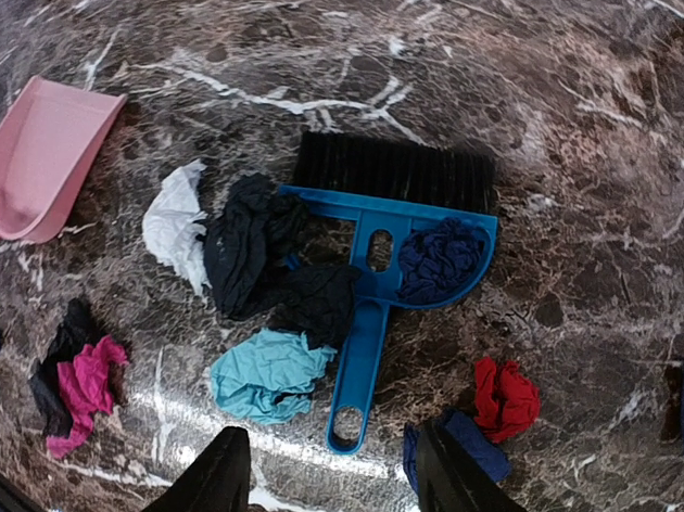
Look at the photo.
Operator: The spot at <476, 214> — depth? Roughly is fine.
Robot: About 7 in
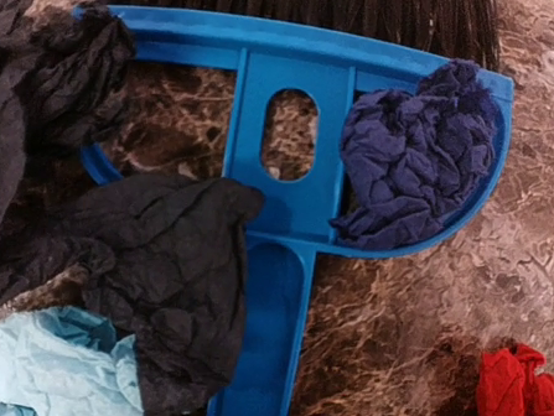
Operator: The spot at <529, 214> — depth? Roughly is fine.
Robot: About 4 in
